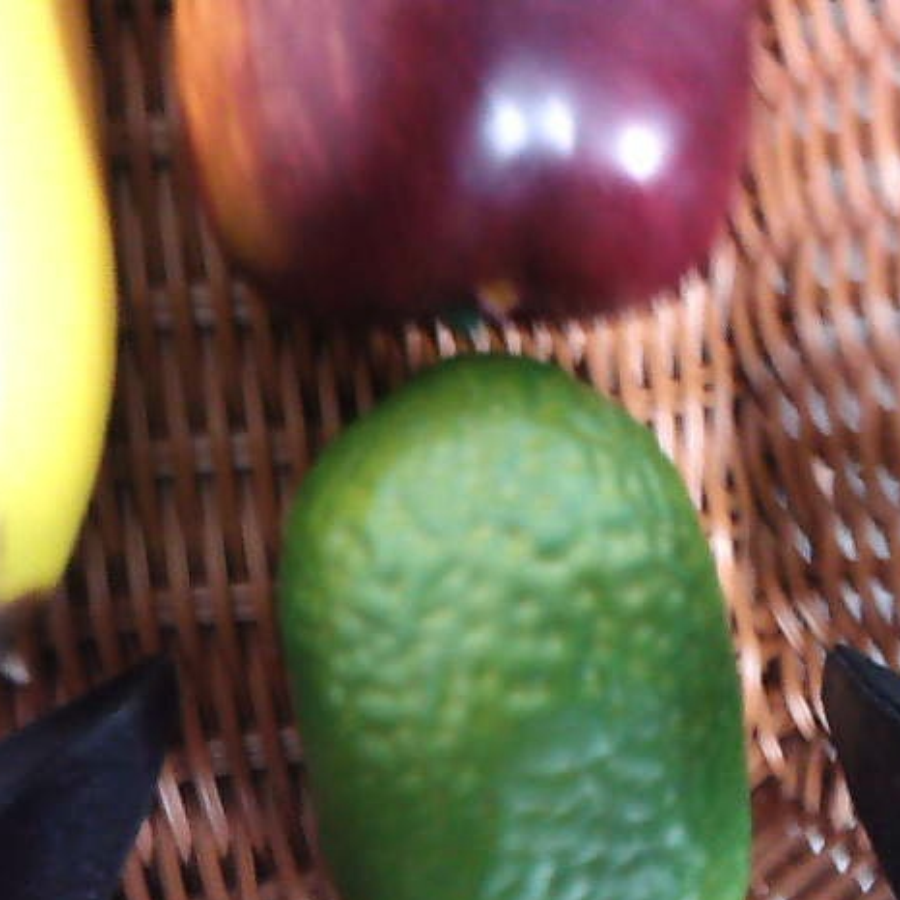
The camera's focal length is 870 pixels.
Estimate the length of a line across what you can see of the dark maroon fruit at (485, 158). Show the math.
Actual size ≈ 6.2 cm
Opposite edges: (192, 158), (742, 158)
Size in pixels = 742 - 192 = 550 px
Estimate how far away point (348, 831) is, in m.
0.096
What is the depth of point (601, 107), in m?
0.083
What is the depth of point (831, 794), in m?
0.150
